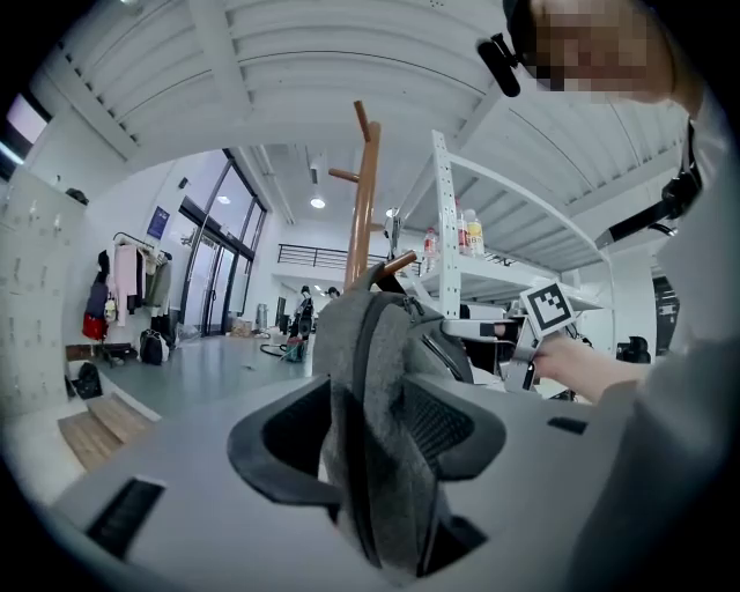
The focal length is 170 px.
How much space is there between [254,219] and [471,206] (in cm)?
607.5

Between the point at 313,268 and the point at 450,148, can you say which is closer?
the point at 450,148

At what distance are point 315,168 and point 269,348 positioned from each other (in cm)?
457.6

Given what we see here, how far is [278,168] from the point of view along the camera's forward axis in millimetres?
3775

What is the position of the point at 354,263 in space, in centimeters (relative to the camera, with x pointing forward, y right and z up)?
(26.0, -2.2, 4.8)

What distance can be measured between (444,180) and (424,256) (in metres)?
0.311

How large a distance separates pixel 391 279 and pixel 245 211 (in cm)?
578.7

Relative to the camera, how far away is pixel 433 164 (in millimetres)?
557

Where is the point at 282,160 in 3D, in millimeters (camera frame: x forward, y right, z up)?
(3556, -2205, 3458)

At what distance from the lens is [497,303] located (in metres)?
1.102

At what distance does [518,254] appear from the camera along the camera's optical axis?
3.935ft

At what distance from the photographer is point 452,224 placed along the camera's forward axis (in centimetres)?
45.2

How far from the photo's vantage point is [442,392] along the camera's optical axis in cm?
7.8

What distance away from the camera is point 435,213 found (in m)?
0.864

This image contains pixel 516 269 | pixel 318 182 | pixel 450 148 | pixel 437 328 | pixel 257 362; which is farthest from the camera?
pixel 318 182

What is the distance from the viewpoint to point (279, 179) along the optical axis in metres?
4.181

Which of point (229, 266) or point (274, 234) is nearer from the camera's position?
point (229, 266)

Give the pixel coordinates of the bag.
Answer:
[380, 380]
